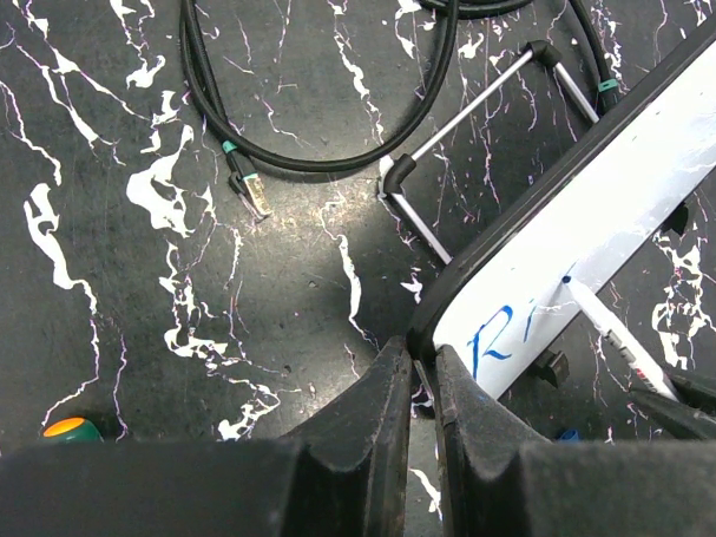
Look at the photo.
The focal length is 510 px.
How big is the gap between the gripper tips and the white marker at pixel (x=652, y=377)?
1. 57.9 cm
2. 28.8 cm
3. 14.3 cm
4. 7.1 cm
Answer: 3.
